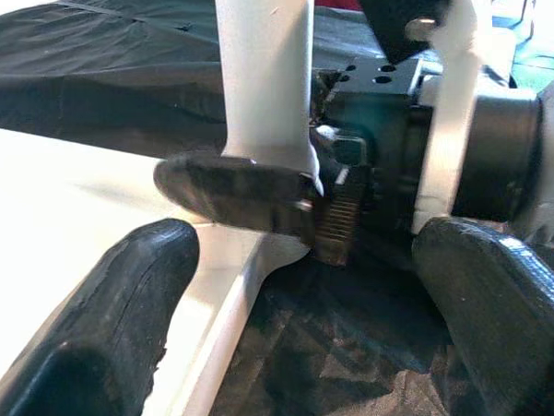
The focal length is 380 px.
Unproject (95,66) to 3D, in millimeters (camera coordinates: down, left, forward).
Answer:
(-126, 162, 334)

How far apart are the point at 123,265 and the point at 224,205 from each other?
56mm

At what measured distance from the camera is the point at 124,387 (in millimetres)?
61

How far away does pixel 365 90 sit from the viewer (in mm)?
115

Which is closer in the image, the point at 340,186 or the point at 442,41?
the point at 442,41

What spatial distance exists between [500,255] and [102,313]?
0.071m

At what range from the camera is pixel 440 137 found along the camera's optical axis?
0.336 feet

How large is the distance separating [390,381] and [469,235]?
3.19 inches

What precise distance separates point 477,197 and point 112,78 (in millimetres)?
274

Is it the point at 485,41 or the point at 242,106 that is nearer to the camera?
the point at 485,41

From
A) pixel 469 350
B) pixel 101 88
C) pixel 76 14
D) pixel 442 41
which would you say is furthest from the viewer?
pixel 76 14

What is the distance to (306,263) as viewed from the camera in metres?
0.177

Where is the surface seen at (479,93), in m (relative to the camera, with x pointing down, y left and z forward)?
(-0.033, -0.059, 0.109)

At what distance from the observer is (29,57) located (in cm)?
35.2

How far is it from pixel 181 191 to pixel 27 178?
0.141 meters

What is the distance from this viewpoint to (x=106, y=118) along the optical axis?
10.13 inches

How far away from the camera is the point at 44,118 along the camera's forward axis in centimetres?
25.8

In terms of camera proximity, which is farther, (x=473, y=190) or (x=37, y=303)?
(x=37, y=303)

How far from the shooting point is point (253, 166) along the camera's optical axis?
115 millimetres

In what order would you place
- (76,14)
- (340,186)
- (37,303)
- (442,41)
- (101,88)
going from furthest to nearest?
(76,14) → (101,88) → (37,303) → (340,186) → (442,41)

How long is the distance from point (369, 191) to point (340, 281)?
0.058 m

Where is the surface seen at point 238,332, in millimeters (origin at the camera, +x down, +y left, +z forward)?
(48, 15, 146)

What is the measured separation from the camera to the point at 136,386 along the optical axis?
65mm
